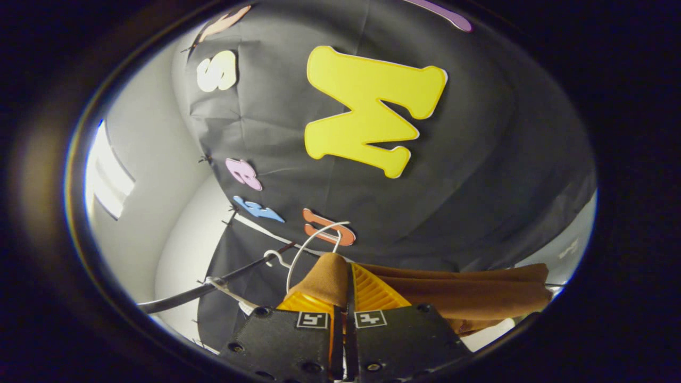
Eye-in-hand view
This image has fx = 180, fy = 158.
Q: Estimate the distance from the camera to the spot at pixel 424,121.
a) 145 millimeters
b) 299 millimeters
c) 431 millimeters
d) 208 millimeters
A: b)
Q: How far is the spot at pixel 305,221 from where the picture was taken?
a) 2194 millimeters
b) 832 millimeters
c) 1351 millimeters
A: b)
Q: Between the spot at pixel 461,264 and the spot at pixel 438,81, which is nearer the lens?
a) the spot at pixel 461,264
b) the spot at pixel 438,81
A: b)
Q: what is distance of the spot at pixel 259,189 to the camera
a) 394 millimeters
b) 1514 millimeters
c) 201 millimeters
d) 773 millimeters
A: d)
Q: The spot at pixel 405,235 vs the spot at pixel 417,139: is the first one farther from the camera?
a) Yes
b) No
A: a)
